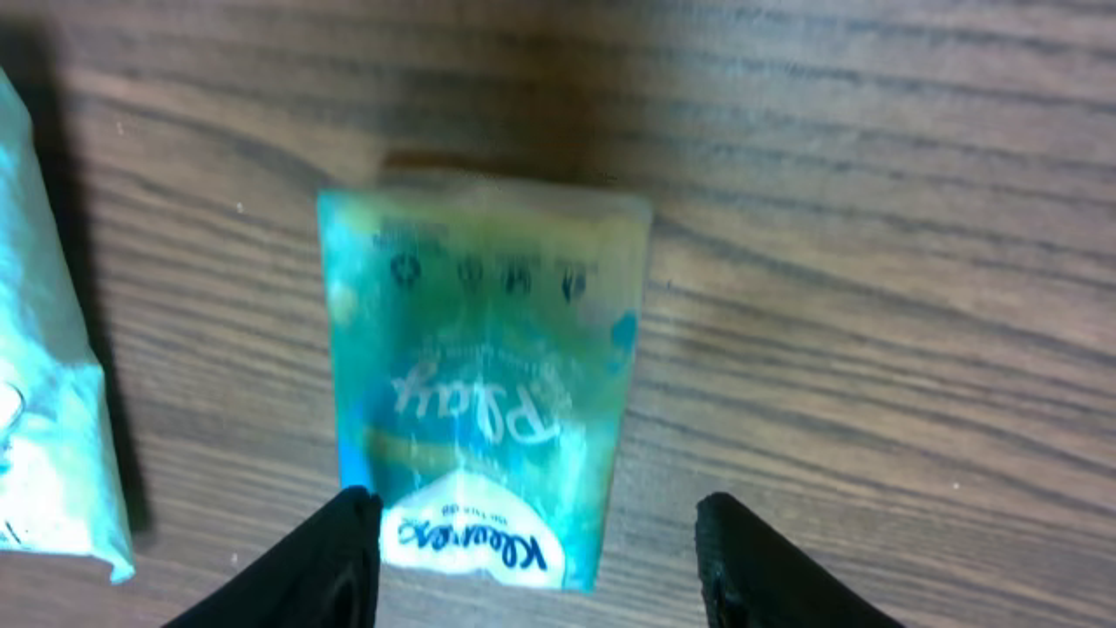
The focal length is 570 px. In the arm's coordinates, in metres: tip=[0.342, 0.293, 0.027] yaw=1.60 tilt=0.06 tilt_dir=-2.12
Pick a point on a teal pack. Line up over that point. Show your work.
Teal pack: at (485, 267)
Where the gripper would land: (553, 506)
Gap right in the picture ~ -0.010 m
Gap up in the picture ~ 0.043 m
Picture right, in the arm's axes = (cos(yaw), sin(yaw)) = (cos(1.60), sin(1.60)) = (-0.029, 1.000)
Picture up, in the arm's axes = (-sin(yaw), cos(yaw)) = (-1.000, -0.029)
Move = gap right * picture right + gap up * picture up = -0.010 * (-0.029, 1.000) + 0.043 * (-1.000, -0.029) = (-0.043, -0.011) m
Target = tip + move = (0.342, 0.293) + (-0.043, -0.011) = (0.299, 0.282) m
Length of the move = sqrt((-0.043)**2 + (-0.011)**2) = 0.044 m
Lined up already (within 0.02 m)? 0.044 >= 0.02, so no
